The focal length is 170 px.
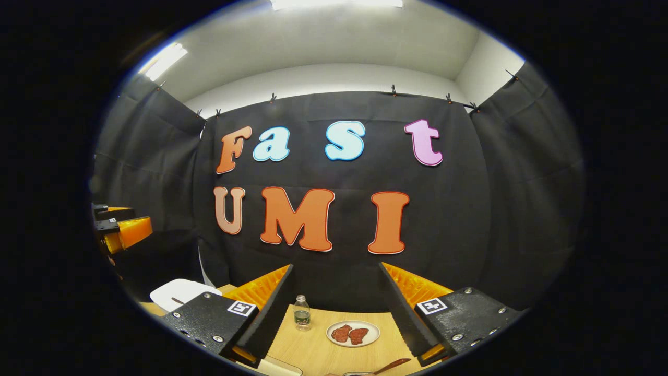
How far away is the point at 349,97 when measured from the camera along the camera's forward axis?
800 mm

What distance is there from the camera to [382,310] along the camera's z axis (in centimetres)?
58.8

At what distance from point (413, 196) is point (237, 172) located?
90.9 cm

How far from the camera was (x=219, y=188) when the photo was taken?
0.813 m

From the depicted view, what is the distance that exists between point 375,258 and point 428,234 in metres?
0.266

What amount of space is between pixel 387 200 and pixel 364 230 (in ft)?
0.573

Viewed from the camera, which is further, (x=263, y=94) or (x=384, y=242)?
(x=263, y=94)

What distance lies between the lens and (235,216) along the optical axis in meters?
0.768

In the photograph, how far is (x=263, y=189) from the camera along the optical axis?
29.98 inches

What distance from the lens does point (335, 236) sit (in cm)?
68.5

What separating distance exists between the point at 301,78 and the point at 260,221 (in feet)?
3.744

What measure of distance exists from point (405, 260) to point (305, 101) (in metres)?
1.078

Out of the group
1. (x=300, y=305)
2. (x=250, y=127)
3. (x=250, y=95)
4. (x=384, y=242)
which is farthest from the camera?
(x=250, y=95)

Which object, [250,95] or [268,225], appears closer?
[268,225]

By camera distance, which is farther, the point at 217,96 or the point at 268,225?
the point at 217,96

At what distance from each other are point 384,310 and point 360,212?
57.7cm

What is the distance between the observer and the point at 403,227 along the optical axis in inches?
25.97

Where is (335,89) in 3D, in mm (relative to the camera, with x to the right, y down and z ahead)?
(0, -755, 891)

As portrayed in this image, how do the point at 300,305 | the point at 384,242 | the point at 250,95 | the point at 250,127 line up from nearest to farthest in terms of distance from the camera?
the point at 300,305 → the point at 384,242 → the point at 250,127 → the point at 250,95

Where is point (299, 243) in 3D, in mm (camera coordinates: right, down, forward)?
(-158, 262, 697)

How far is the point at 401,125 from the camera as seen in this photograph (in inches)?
29.06

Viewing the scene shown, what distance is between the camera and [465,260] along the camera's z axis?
0.572 m

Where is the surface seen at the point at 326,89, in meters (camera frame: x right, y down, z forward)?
(-0.055, -0.762, 0.899)
